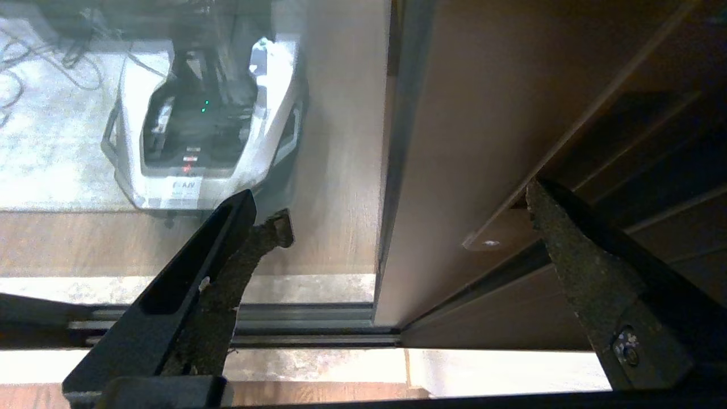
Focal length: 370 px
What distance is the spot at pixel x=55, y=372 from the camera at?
42.4 inches.

